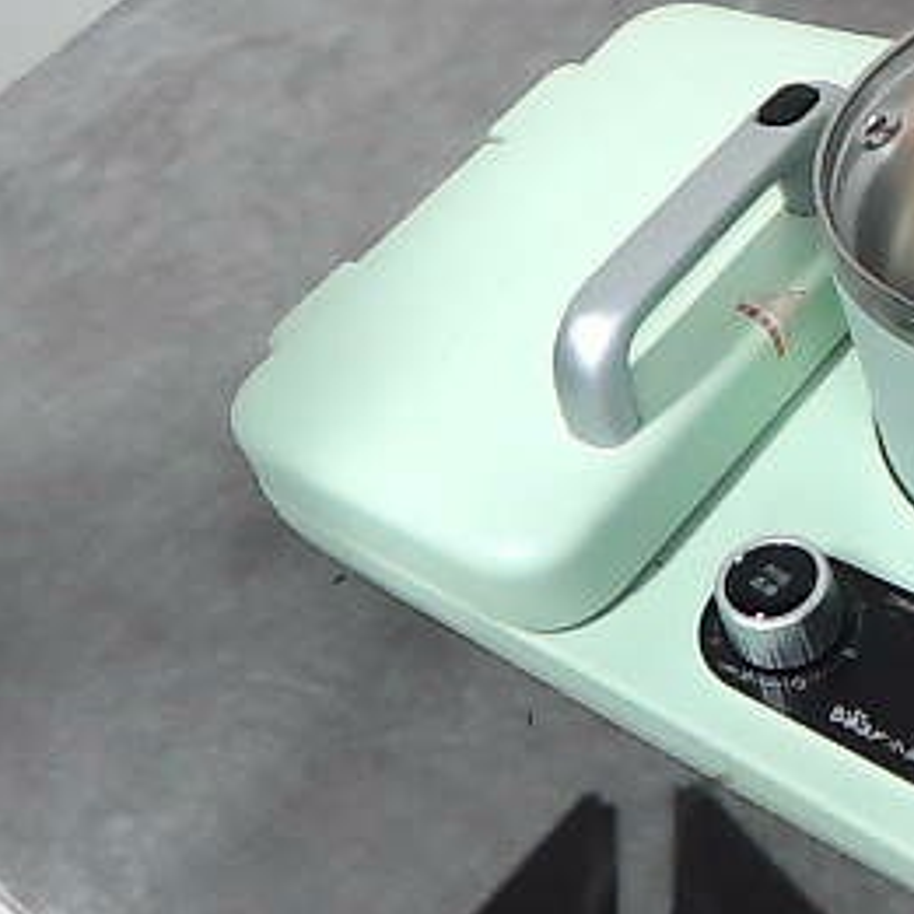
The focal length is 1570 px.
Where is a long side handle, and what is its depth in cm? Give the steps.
Position in the image: (775, 138)
Edges: (564, 413), (826, 85)
Apparent size = sqrt((826 - 564)^2 + (413 - 85)^2) = 420 px
True size ≈ 13.3 cm
Depth = focal length * true size / apparent size = 1570 * 13.3 / 420 = 49.7 cm
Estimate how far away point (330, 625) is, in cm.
57.1
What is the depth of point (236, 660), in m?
0.572
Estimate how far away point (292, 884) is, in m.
0.501
